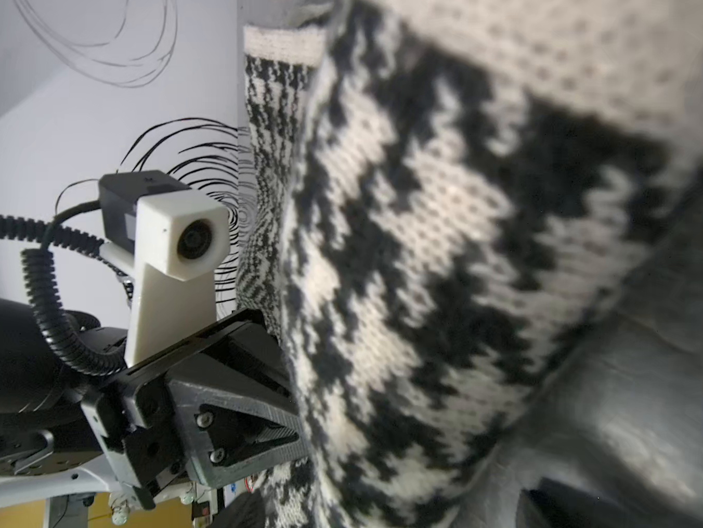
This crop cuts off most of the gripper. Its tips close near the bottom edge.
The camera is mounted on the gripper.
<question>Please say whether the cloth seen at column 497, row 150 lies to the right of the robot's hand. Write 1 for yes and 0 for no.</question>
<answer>1</answer>
